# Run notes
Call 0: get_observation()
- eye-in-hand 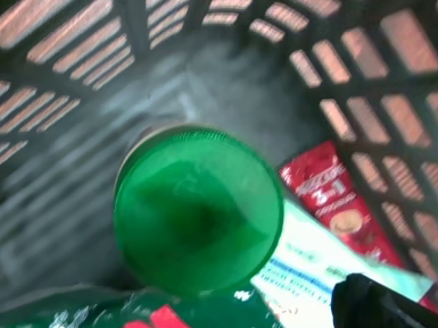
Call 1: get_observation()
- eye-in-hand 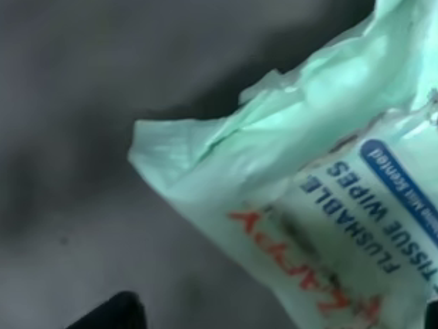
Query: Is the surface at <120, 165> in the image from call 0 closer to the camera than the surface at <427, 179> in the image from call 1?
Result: no
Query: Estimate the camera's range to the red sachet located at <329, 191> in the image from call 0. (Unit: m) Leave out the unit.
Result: 0.231
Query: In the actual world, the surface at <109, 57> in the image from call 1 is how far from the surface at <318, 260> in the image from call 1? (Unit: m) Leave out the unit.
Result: 0.068
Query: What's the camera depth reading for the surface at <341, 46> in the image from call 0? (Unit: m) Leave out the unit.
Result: 0.168
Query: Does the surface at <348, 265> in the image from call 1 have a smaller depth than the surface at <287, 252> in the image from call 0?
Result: yes
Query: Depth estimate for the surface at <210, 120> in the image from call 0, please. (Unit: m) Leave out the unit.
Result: 0.222
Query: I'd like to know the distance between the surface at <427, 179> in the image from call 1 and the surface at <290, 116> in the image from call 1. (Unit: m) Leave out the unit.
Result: 0.031
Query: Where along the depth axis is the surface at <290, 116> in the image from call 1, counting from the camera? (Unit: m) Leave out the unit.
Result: 0.095
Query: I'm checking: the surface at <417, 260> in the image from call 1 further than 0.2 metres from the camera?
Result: no
